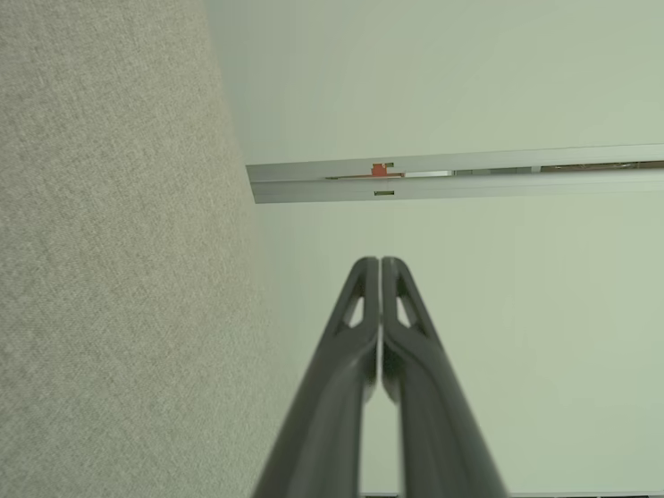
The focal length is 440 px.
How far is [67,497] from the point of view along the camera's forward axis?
0.626ft

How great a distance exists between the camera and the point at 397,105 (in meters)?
0.67

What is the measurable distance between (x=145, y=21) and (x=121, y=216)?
0.387ft

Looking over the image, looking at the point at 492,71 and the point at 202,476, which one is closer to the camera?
the point at 202,476

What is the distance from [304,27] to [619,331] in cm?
83.4

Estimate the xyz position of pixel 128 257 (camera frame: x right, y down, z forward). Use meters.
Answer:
(-0.105, 0.004, 0.233)

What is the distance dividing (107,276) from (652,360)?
1071 mm

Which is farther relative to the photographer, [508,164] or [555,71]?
[508,164]

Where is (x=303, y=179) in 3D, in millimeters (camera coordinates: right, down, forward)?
(-47, -121, 752)

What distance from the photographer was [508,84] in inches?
24.70

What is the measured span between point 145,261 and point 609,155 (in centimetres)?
70.8

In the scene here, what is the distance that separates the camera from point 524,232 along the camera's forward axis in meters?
0.75

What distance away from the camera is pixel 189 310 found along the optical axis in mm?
292

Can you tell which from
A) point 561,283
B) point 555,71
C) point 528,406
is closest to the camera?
point 555,71

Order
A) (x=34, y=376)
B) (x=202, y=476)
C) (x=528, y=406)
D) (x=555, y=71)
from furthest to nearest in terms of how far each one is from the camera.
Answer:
1. (x=528, y=406)
2. (x=555, y=71)
3. (x=202, y=476)
4. (x=34, y=376)

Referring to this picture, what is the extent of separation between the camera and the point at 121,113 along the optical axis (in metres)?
0.23

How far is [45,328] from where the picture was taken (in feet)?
0.60

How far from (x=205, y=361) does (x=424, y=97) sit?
1.704ft

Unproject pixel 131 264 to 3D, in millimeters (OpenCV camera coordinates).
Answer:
(-104, 8, 235)

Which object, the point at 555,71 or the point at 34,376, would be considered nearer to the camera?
the point at 34,376

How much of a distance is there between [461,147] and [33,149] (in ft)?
2.03

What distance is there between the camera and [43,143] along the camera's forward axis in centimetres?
18.3

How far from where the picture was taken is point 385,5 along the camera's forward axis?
59.6cm
